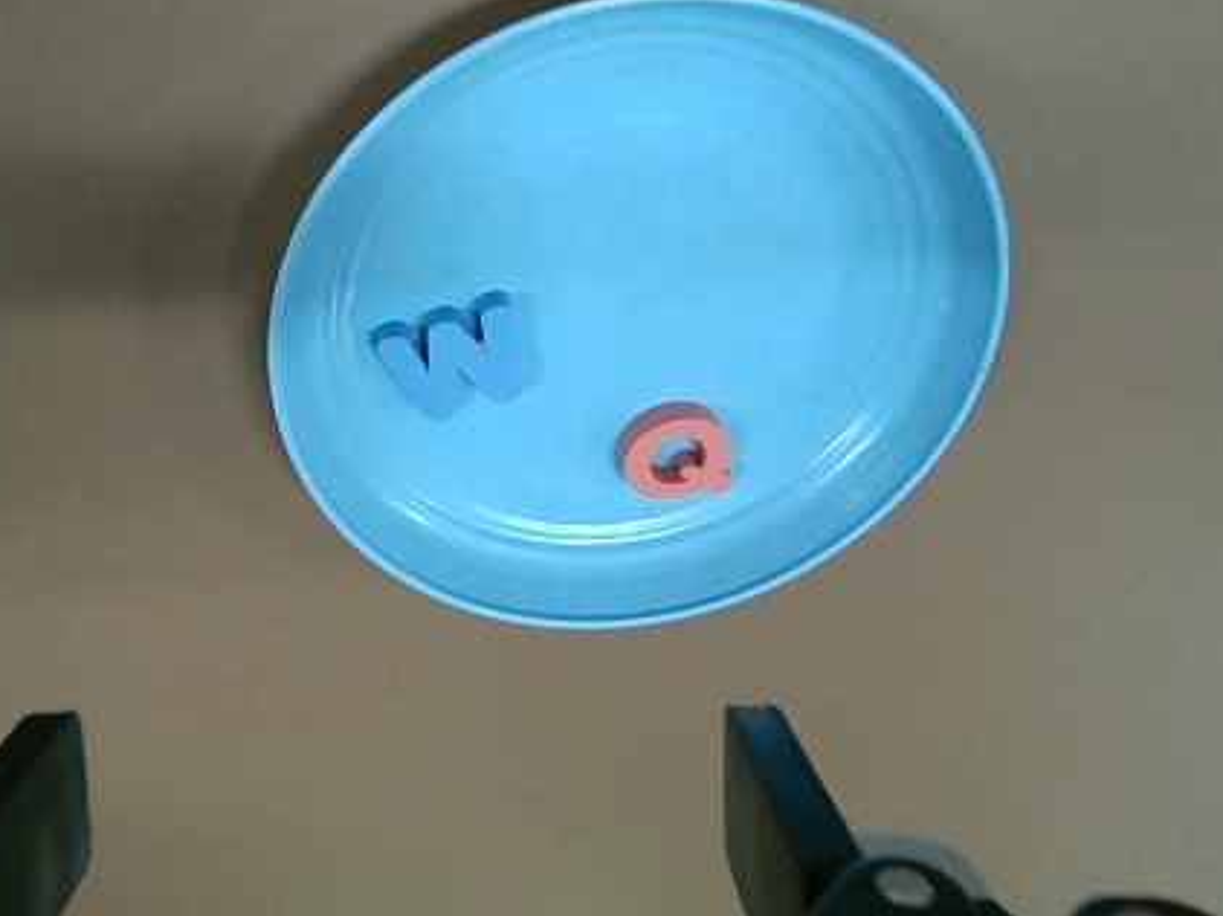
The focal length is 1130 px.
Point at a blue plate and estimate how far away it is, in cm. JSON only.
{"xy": [723, 207], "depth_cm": 30.0}
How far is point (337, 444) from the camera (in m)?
0.313
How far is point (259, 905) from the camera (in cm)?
44.3
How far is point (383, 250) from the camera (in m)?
0.296
